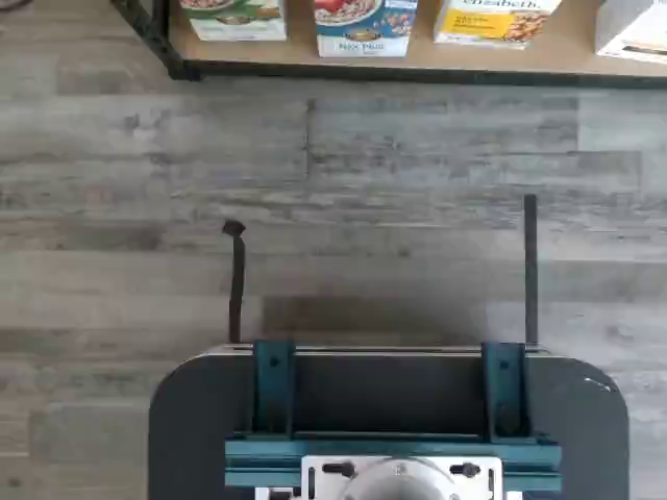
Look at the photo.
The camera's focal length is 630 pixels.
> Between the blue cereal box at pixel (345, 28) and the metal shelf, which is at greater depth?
The metal shelf.
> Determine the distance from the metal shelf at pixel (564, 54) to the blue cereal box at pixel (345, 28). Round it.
13 inches.
